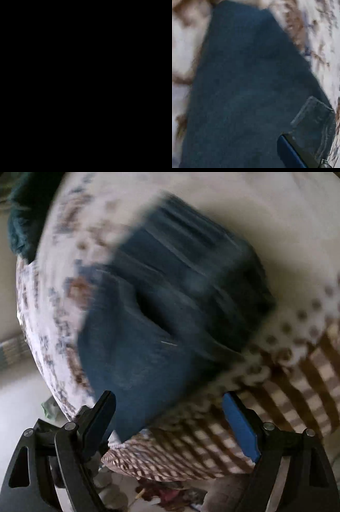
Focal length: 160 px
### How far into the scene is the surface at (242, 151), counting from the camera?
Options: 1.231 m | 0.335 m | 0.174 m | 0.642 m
0.174 m

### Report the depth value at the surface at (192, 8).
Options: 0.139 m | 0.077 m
0.139 m

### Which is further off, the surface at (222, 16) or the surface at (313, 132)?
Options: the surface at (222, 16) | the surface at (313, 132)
the surface at (313, 132)

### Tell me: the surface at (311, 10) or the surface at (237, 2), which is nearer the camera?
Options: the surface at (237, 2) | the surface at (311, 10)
the surface at (237, 2)

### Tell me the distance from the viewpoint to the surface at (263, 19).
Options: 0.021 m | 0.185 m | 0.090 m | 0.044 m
0.185 m

